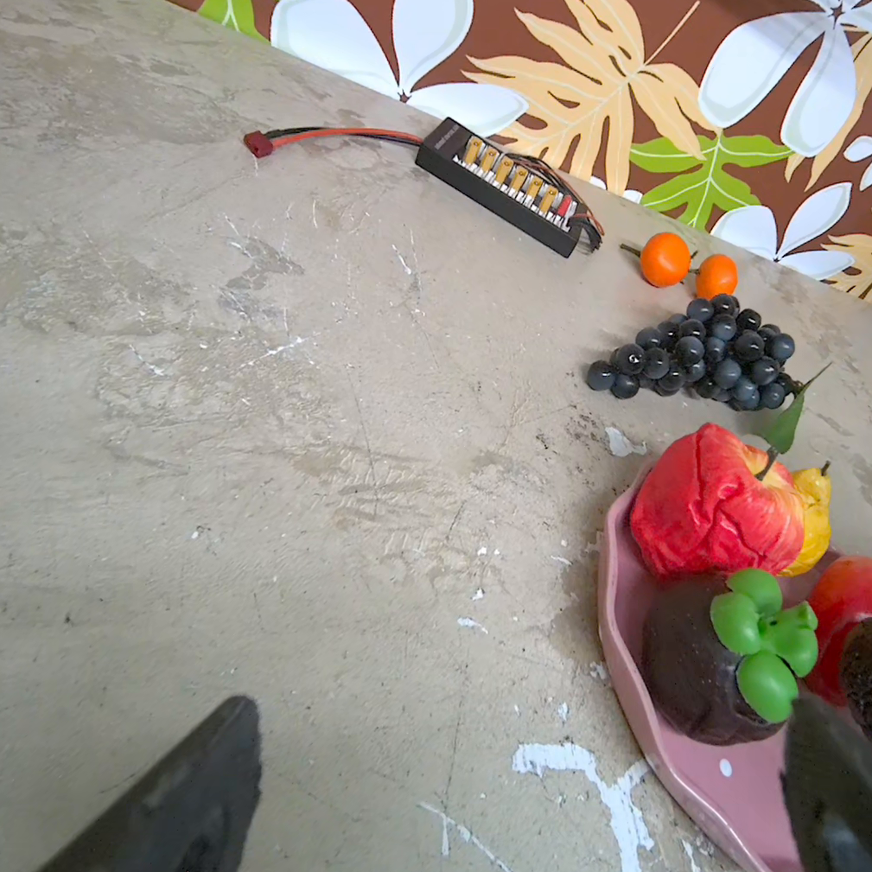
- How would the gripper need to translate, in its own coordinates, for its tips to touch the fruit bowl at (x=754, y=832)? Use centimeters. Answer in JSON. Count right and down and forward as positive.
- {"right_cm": 9.1, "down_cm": 15.6, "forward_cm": 7.0}
